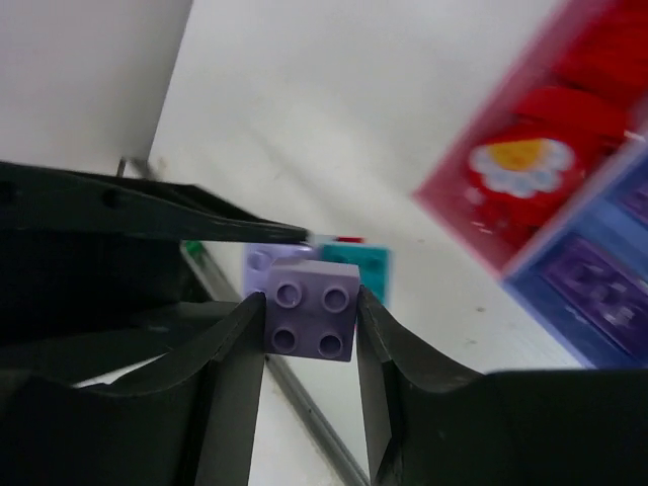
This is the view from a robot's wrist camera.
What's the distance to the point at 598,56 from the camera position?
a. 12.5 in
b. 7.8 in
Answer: b.
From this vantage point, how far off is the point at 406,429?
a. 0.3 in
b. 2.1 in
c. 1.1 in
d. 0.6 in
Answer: b.
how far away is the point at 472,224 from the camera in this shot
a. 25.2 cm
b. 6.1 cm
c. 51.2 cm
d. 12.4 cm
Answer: a.
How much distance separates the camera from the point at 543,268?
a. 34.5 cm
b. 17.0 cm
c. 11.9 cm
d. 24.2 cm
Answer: d.
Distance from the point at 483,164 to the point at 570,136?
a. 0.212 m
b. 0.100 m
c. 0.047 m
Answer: c.
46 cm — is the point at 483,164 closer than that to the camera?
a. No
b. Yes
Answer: b.
